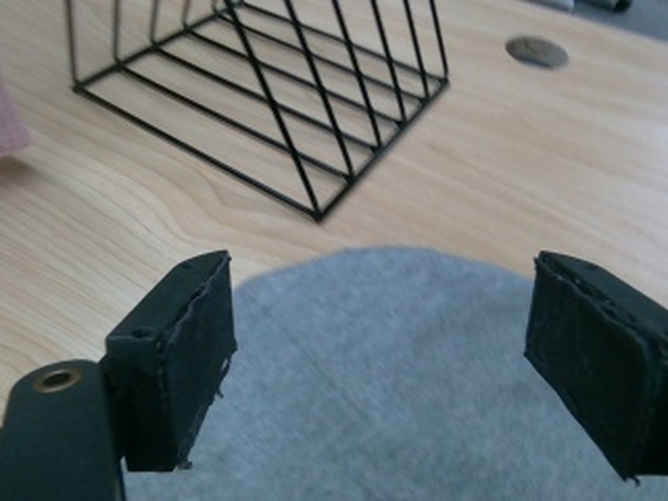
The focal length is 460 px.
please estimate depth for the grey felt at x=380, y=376 about 18.2 cm
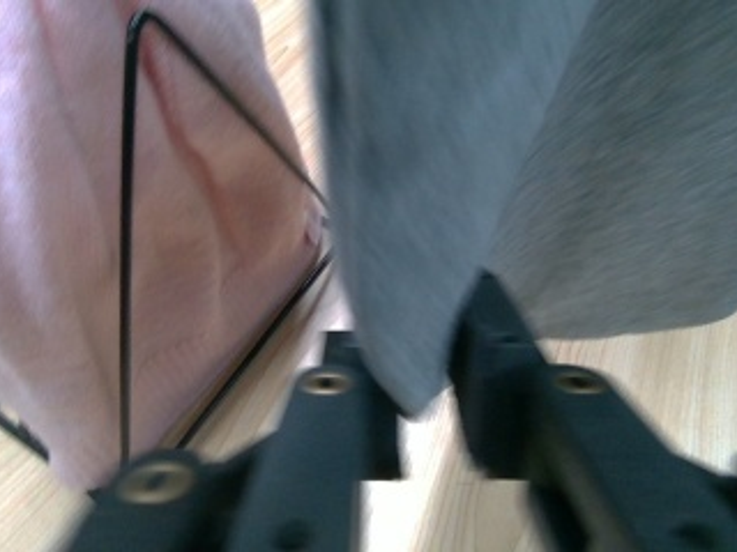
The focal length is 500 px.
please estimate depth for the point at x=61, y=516 about 21.8 cm
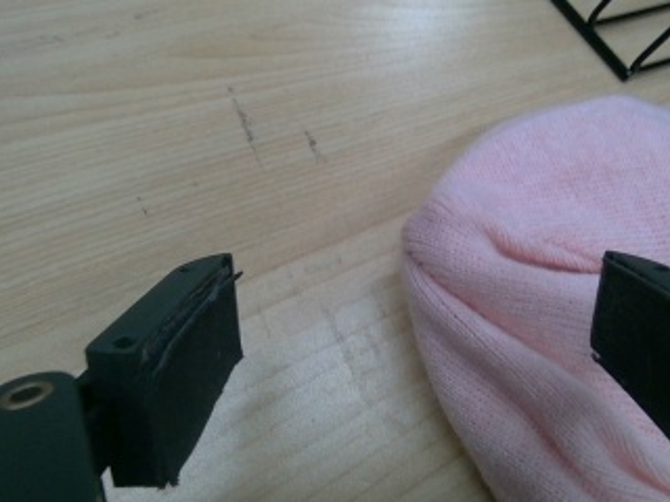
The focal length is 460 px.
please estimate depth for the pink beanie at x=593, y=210 about 15.1 cm
